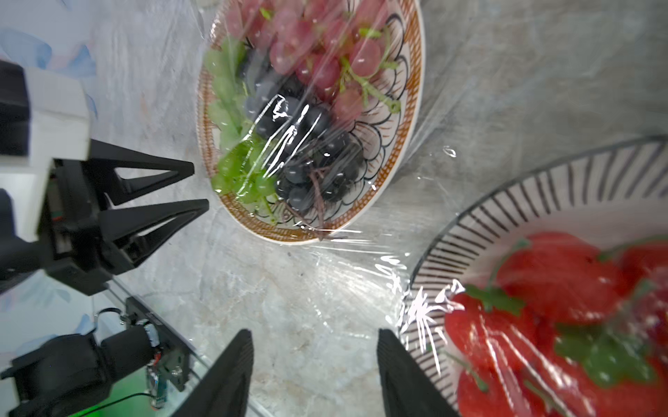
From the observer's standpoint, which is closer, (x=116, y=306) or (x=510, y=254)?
(x=510, y=254)

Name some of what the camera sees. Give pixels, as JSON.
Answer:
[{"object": "strawberry plate", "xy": [506, 202]}]

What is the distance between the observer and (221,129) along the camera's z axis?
0.704ft

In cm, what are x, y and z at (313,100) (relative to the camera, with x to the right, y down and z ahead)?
(-0.4, -7.2, 16.6)

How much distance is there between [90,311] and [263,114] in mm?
713

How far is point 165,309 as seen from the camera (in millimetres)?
379

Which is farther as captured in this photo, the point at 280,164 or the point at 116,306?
the point at 116,306

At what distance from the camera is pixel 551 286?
11.1 cm

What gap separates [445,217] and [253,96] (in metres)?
0.164

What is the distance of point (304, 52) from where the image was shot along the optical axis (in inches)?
6.36

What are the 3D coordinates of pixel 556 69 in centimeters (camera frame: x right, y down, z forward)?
(13.0, -7.1, 12.8)

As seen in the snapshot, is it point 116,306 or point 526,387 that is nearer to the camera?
point 526,387

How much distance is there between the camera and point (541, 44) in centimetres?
13.0

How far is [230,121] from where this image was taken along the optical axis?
0.206 m

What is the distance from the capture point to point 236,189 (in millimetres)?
201

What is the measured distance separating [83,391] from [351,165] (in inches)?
17.06

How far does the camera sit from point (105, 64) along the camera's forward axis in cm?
42.6

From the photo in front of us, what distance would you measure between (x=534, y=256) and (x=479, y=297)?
32mm
